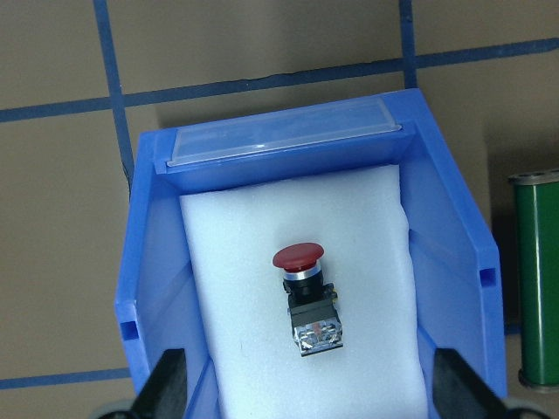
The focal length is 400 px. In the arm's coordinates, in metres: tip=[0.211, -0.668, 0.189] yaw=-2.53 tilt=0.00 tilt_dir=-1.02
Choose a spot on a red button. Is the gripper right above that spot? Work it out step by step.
Red button: pixel (298, 257)
Going straight down, the gripper lands at: (300, 272)
Gap right in the image: about -0.002 m
Gap up in the image: about 0.011 m
Image right, in the arm's axes = (cos(yaw), sin(yaw)) = (cos(-2.53), sin(-2.53)) = (-0.819, -0.574)
Image up, in the arm's axes = (-sin(yaw), cos(yaw)) = (0.574, -0.819)
Move = gap right * image right + gap up * image up = -0.002 * (-0.819, -0.574) + 0.011 * (0.574, -0.819) = (0.008, -0.008) m
Goal = tip + move = (0.211, -0.668) + (0.008, -0.008) = (0.219, -0.676) m
Distance to move = sqrt(0.008^2 + (-0.008)^2) = 0.011 m
Lined up (within 0.02 m)? 0.011 < 0.02, so yes
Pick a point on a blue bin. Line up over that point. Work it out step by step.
Blue bin: pixel (389, 128)
Going straight down, the gripper lands at: (300, 272)
Gap right in the image: about 0.059 m
Gap up in the image: about 0.099 m
Image right, in the arm's axes = (cos(yaw), sin(yaw)) = (cos(-2.53), sin(-2.53)) = (-0.819, -0.574)
Image up, in the arm's axes = (-sin(yaw), cos(yaw)) = (0.574, -0.819)
Move = gap right * image right + gap up * image up = 0.059 * (-0.819, -0.574) + 0.099 * (0.574, -0.819) = (0.009, -0.115) m
Goal = tip + move = (0.211, -0.668) + (0.009, -0.115) = (0.220, -0.783) m
Distance to move = sqrt(0.009^2 + (-0.115)^2) = 0.115 m
Already lined up (within 0.02 m)? 0.115 >= 0.02, so no
